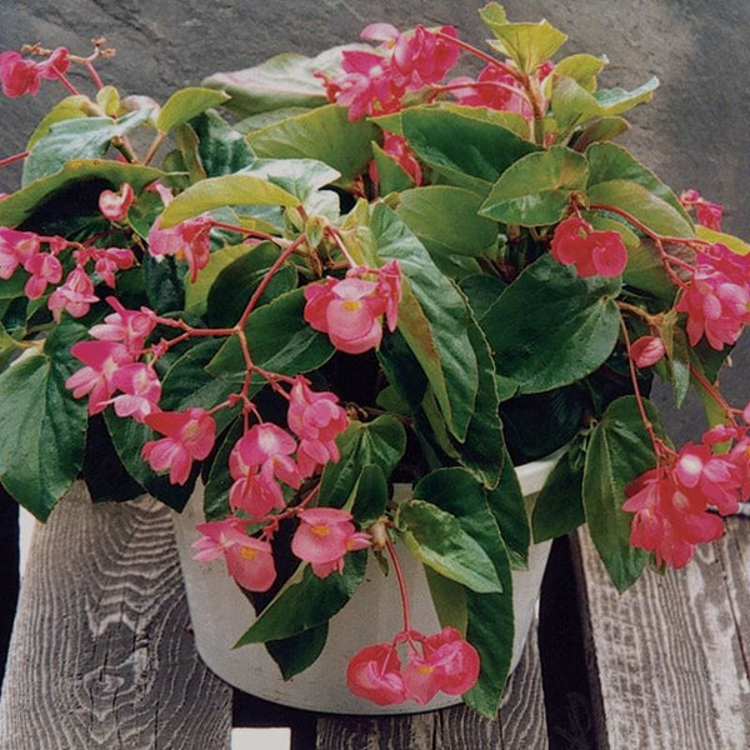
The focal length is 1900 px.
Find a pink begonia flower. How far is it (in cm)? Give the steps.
Location: (315, 425)
Edge pixels: (304, 378), (320, 465)
Span in pixels = √((320 - 304)² + (465 - 378)²) = 88 px
Real span ≈ 4.7 cm
Distance from the camera = focal length · real span / span in pixels = 1900 · 4.7 / 88 = 101.5 cm
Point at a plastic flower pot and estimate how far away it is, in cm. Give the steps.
Location: (345, 628)
Edge pixels: (195, 639), (540, 586)
Span in pixels = √((540 - 195)² + (639 - 586)²) = 349 px
Real span ≈ 23.1 cm
Distance from the camera = focal length · real span / span in pixels = 1900 · 23.1 / 349 = 125.8 cm
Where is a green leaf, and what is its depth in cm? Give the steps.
Location: (611, 481)
Edge pixels: (616, 586), (624, 396)
Span in pixels = √((624 - 616)² + (586 - 396)²) = 190 px
Real span ≈ 11.7 cm
Distance from the camera = focal length · real span / span in pixels = 1900 · 11.7 / 190 = 117.0 cm
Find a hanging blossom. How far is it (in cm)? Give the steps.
Location: (418, 669)
Edge pixels: (346, 679), (478, 658)
Span in pixels = √((478 - 346)² + (679 - 658)²) = 134 px
Real span ≈ 7.5 cm
Distance from the camera = focal length · real span / span in pixels = 1900 · 7.5 / 134 = 106.3 cm
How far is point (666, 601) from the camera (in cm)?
141.7
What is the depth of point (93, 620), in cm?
135.2
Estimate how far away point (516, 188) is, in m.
1.122
